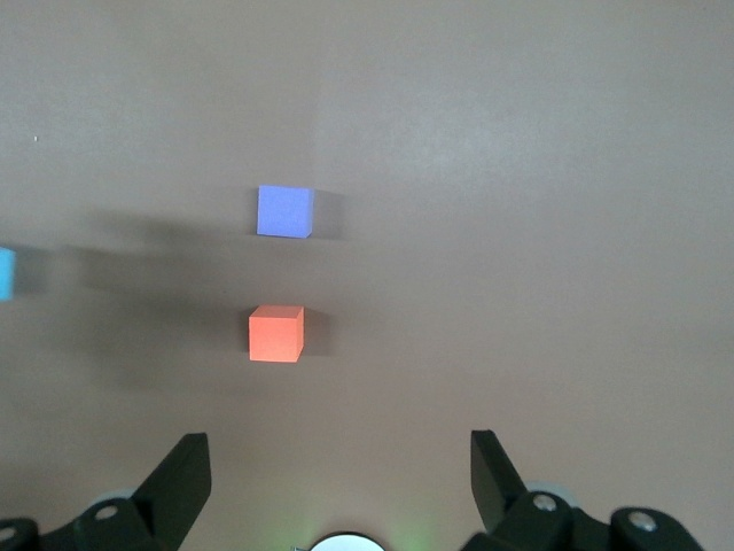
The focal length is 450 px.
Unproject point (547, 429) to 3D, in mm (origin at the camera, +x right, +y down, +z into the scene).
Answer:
(269, 231, 669)

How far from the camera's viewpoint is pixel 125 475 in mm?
697

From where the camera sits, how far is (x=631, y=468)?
2.232ft

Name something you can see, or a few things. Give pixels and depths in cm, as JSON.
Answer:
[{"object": "orange block", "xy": [276, 332], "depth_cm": 57.9}]

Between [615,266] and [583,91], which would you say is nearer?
[583,91]

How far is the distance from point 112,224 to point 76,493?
444mm

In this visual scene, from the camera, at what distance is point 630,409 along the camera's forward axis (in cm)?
65.9

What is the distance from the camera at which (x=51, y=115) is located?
583 millimetres

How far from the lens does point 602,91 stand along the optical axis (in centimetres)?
56.8

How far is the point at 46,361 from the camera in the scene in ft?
2.157

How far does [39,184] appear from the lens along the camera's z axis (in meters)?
0.603

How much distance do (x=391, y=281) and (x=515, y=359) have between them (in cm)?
21.6

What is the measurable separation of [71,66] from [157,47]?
11.7cm

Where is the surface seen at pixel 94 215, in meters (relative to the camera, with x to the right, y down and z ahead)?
(-0.382, -0.086, 0.611)

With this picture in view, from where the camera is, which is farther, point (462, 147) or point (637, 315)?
point (637, 315)

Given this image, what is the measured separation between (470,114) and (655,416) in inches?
20.58

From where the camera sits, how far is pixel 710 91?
56.6 centimetres
